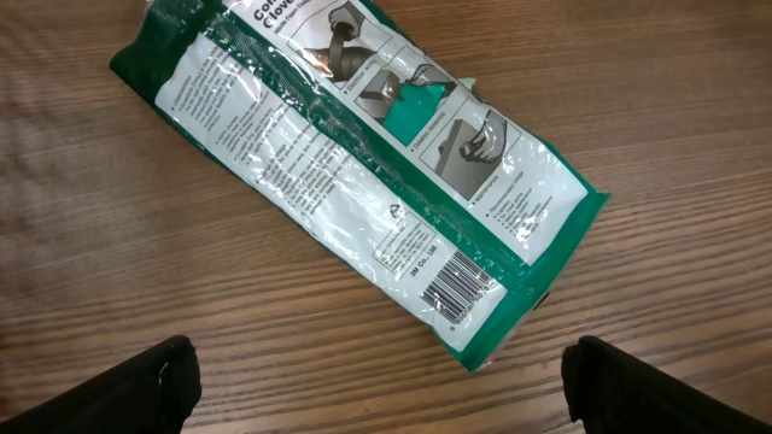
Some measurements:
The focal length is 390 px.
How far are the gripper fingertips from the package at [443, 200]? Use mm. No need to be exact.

140 millimetres

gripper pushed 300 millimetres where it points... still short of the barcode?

no

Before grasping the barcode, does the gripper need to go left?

no

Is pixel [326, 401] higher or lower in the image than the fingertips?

lower

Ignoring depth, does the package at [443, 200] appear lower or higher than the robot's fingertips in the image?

higher

